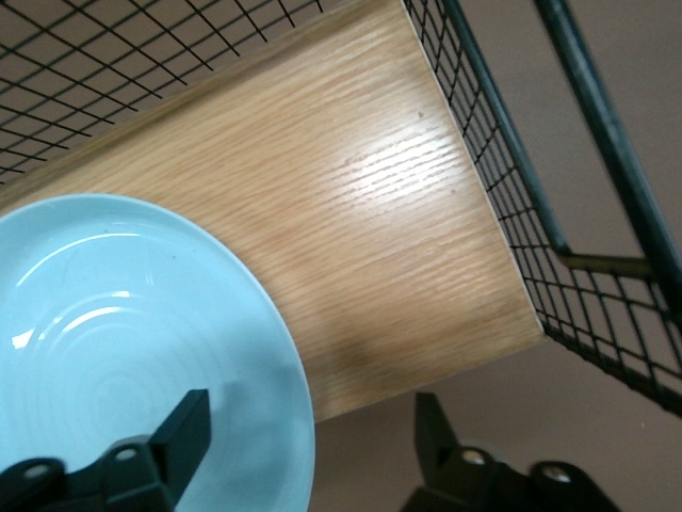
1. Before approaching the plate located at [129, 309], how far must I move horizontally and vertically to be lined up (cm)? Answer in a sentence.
To center the plate on the tool axis, the gripper moves 8.4 cm to the left and 3.4 cm up.
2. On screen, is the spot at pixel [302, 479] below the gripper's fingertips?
Yes.
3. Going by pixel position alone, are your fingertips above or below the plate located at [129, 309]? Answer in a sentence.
In the photo, the fingertips are below the plate located at [129, 309].
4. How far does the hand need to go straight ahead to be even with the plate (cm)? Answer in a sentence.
Moving straight along its axis, the tool tip reaches the level of the plate after 2.3 cm.
